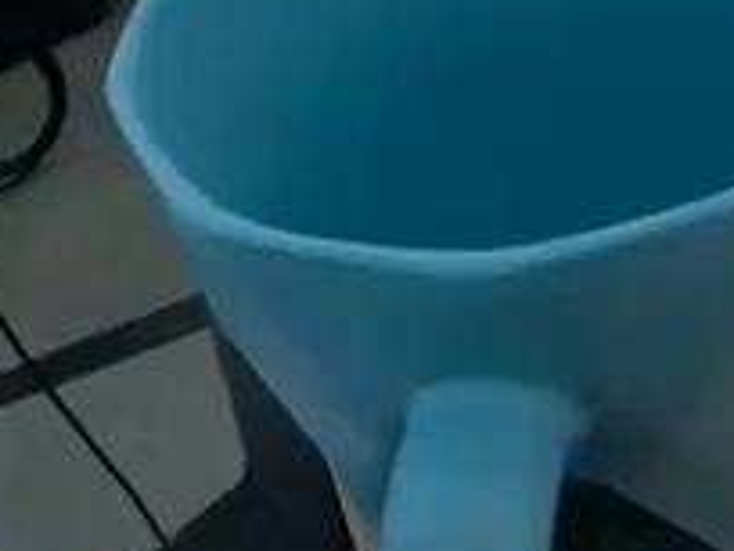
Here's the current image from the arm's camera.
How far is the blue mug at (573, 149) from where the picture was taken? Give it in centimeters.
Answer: about 17.4cm
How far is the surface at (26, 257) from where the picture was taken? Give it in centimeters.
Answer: about 189.7cm
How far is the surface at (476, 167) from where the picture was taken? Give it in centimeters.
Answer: about 17.4cm
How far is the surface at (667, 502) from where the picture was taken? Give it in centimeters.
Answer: about 11.9cm
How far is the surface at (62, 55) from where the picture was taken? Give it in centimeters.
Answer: about 230.0cm
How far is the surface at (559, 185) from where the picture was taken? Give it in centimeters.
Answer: about 17.6cm
